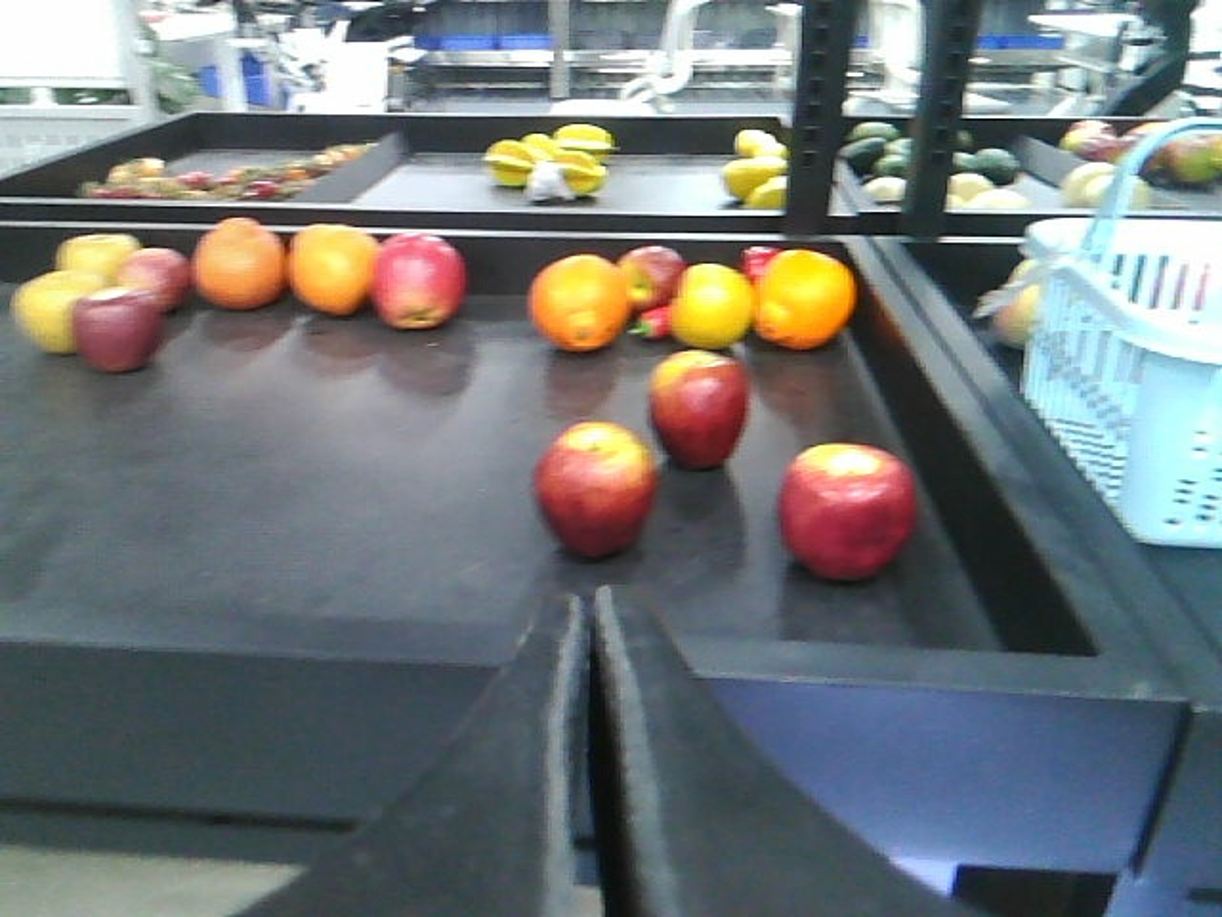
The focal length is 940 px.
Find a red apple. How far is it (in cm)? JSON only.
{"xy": [697, 386], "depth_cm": 66.4}
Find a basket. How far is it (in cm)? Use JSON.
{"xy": [1121, 367], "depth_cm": 59.1}
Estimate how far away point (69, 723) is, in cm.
44.2
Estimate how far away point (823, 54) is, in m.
0.970
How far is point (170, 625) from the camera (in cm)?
42.9
